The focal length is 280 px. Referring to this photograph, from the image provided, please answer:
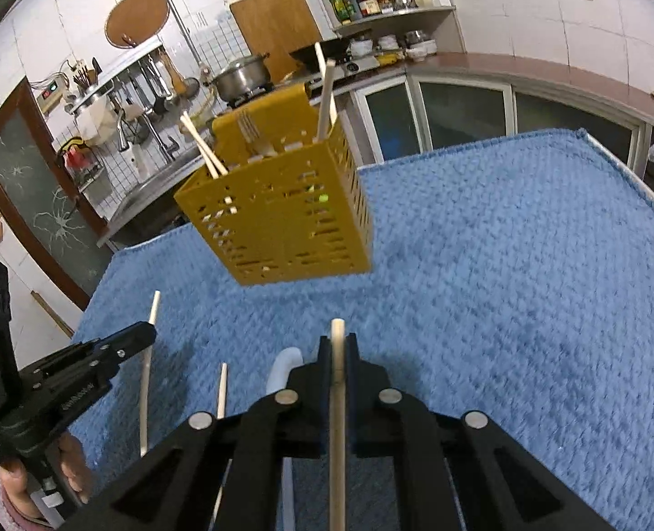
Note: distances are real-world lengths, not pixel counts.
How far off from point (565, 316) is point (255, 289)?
0.29 m

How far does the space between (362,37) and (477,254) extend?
5.446 ft

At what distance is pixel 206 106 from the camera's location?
1212mm

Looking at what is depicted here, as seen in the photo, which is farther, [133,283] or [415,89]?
[415,89]

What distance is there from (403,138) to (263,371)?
1.33 meters

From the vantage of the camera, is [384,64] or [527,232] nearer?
[527,232]

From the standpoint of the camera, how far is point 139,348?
165 millimetres

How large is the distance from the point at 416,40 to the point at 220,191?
174.8 centimetres

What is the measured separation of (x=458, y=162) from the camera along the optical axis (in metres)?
0.33

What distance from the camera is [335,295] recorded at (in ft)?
0.82

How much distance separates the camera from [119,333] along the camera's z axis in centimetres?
16.2

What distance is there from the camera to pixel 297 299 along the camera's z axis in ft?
0.86

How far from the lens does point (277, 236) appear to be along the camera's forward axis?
0.24m

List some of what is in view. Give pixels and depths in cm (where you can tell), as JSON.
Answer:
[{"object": "gold perforated utensil holder", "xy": [285, 225], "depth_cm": 23.2}, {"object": "metal spoon", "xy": [283, 366]}, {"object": "towel", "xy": [493, 289], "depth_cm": 19.6}, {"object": "fork", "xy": [250, 130], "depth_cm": 24.4}, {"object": "chopstick", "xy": [146, 371]}]

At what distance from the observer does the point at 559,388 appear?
0.12 meters

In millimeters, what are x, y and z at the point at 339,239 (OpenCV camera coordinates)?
(10, -22, 237)

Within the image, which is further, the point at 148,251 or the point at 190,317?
the point at 148,251

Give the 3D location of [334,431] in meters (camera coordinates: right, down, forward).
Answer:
(0.003, 0.073, 0.108)
